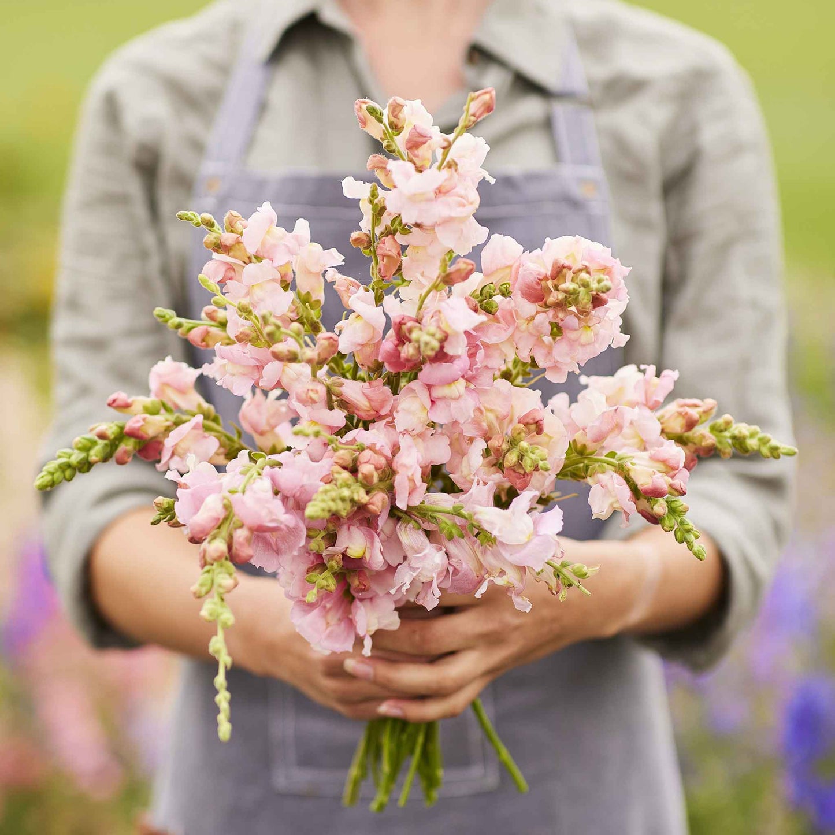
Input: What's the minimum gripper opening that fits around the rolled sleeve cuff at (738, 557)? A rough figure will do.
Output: Approximately 0.13 m
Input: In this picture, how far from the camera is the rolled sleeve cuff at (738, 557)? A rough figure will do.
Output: Approximately 0.90 m
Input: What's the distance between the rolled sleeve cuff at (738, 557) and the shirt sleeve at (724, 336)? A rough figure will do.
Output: Approximately 0.14 m
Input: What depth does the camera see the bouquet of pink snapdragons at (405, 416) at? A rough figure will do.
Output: Approximately 0.66 m
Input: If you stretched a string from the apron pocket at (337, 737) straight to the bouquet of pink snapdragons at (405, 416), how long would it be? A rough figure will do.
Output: Approximately 0.36 m
